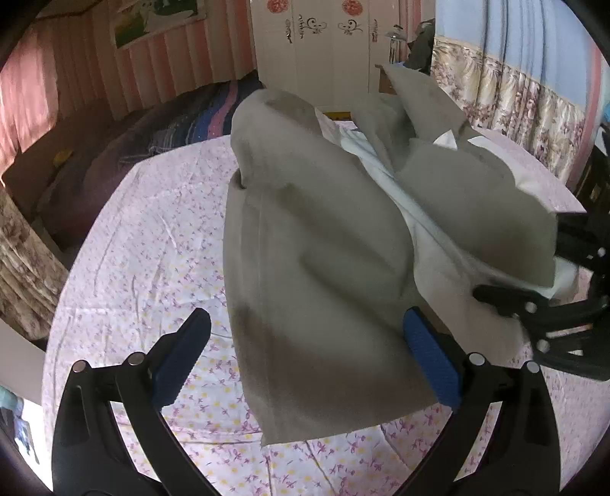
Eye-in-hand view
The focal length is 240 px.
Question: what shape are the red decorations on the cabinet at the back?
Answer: roundish, like flowers

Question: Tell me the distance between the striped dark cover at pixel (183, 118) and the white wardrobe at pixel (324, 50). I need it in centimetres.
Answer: 166 centimetres

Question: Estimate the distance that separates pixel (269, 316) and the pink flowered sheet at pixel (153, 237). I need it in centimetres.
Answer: 21 centimetres

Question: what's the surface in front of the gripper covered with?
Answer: a pale sheet with small flowers

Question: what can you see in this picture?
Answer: there's a crumpled grey-green garment or cloth on a floral sheet, black gripper parts, curtains, a pale cabinet with red flower designs, a dark striped cover and a picture on a striped wall.

